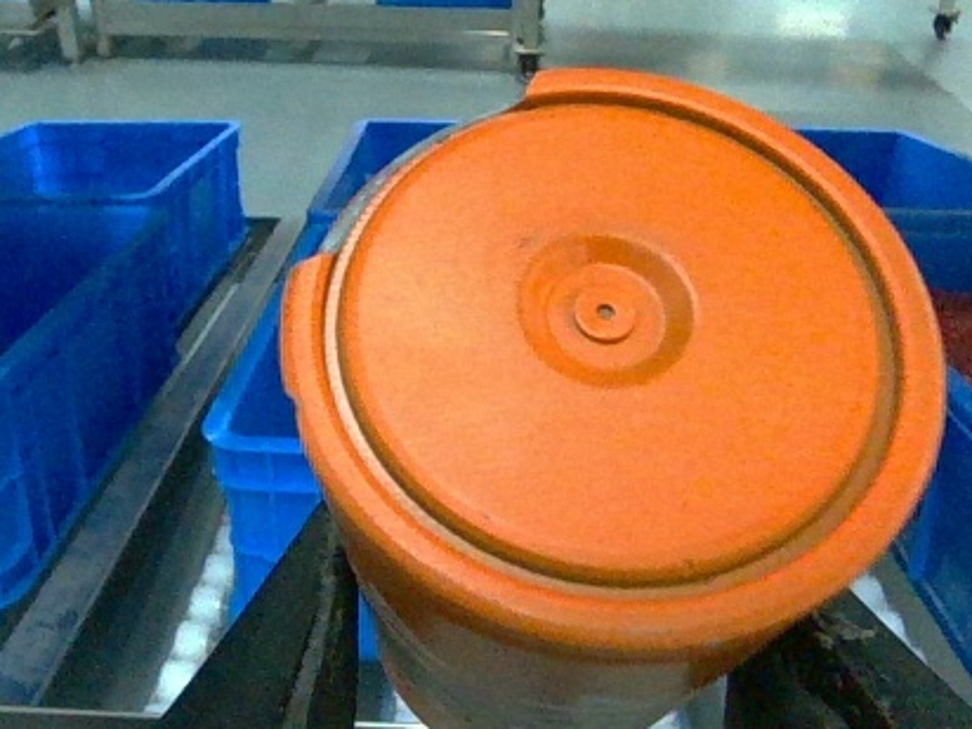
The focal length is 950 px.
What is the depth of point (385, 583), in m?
0.068
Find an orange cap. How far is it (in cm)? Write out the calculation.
Pixel: (616, 366)
Opposite edges: (411, 163), (836, 589)
Span in the image = √((836 − 411)² + (589 − 163)²) = 602 px
Real span ≈ 4.1 cm
Distance = focal length × real span / span in the image = 950 × 4.1 / 602 = 6.5 cm
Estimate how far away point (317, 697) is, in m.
0.071
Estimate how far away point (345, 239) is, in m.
0.069
